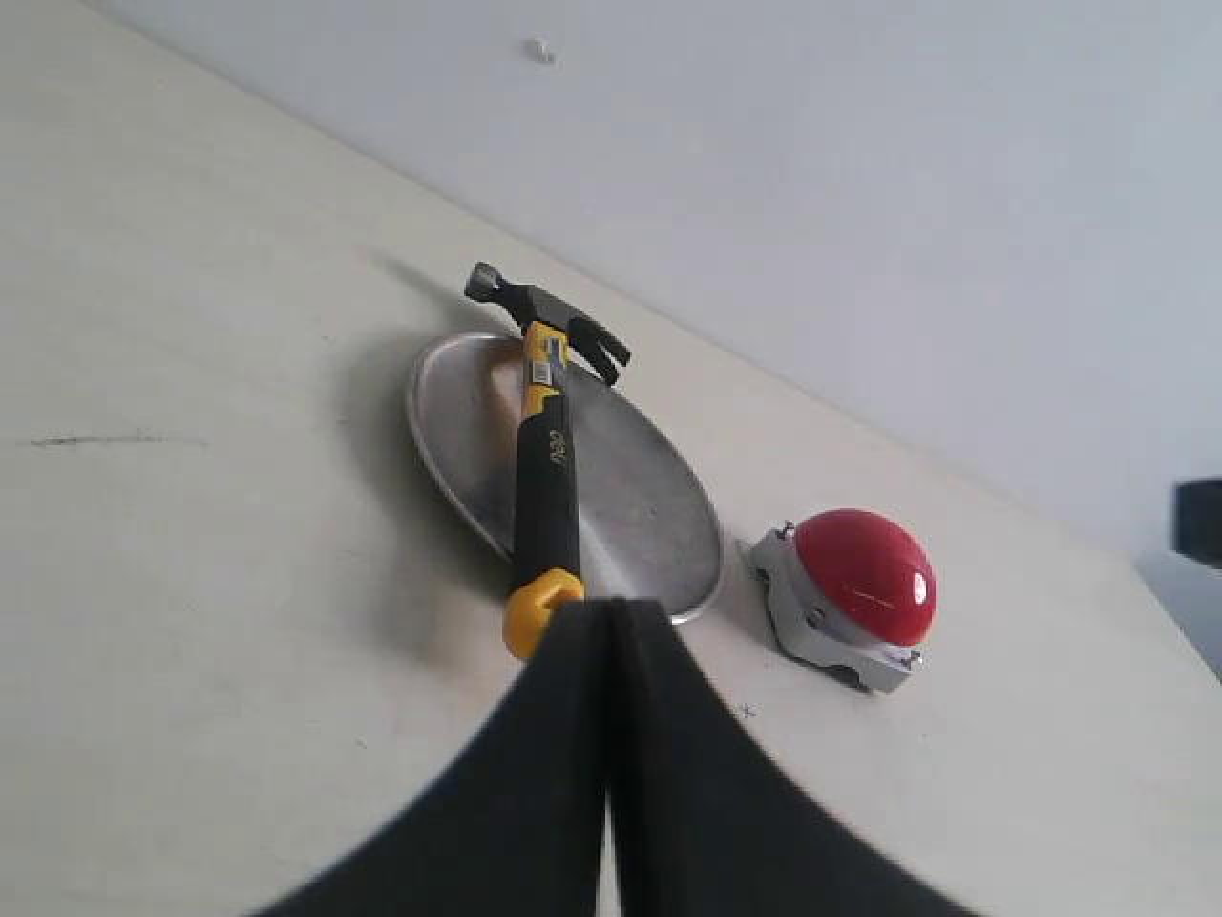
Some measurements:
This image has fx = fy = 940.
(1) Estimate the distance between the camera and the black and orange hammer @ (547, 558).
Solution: 15.0 inches
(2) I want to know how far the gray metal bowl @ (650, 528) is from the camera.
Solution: 20.3 inches
